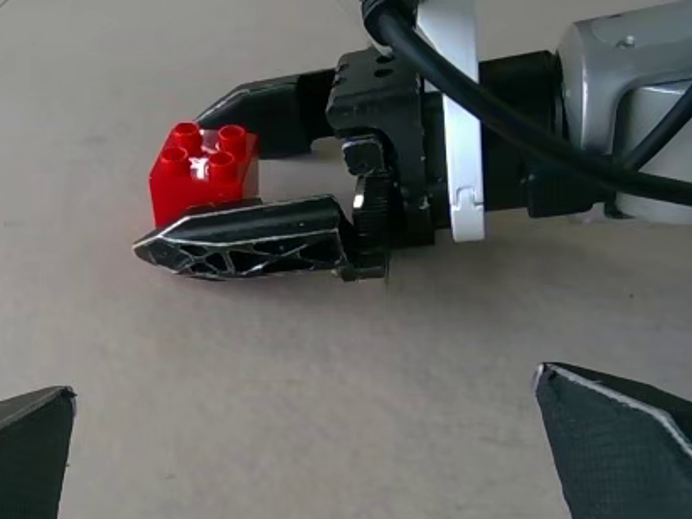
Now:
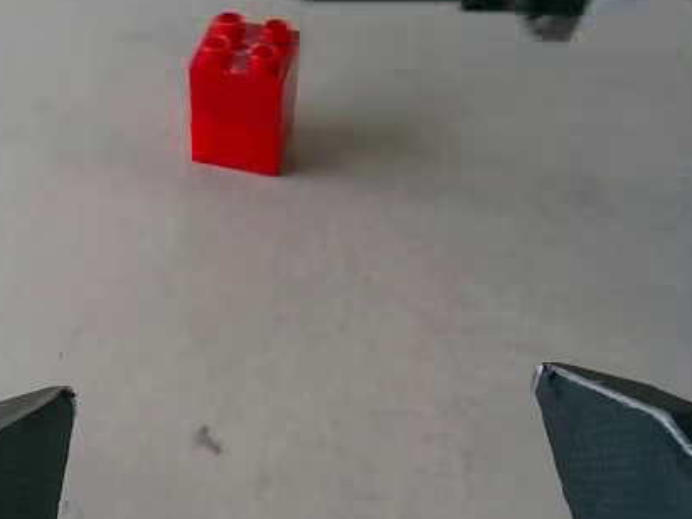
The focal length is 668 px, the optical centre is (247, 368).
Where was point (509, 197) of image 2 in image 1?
[475, 284]
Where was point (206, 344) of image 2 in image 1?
[194, 467]
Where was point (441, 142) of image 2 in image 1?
hidden
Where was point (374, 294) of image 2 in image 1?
[353, 398]
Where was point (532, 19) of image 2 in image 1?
moved
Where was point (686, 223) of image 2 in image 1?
[645, 296]
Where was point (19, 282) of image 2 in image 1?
hidden
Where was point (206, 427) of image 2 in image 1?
out of view
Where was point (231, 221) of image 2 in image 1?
[208, 333]
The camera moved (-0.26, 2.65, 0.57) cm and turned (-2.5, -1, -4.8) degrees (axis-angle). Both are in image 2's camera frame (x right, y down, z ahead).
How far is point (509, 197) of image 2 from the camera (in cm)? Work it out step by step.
In image 1: (475, 284)
Lens distortion: small
With the camera's turn undone = (475, 284) rotated by (2.5, 1, 4.8) degrees = (497, 274)
Shift in y = 274 - 197 = 77 px
Pixels from centre = 274 - 368 = -94 px
Depth = (focal length * move down - pixels from centre * move ahead) / shift = (668 * 2.65 - (-94) * 0.57) / 77 = (1770.2 - (-53.58)) / 77 = 1823.78 / 77 = 23.7 cm
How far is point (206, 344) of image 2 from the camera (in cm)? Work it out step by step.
In image 1: (194, 467)
Lens distortion: small
With the camera's turn undone = (194, 467) rotated by (2.5, 1, 4.8) degrees = (199, 433)
Shift in y = 433 - 344 = 89 px
Pixels from centre = 433 - 368 = 65 px
Depth = (focal length * move down - pixels from centre * move ahead) / shift = (668 * 2.65 - 65 * 0.57) / 89 = (1770.2 - 37.05) / 89 = 1733.15 / 89 = 19.5 cm
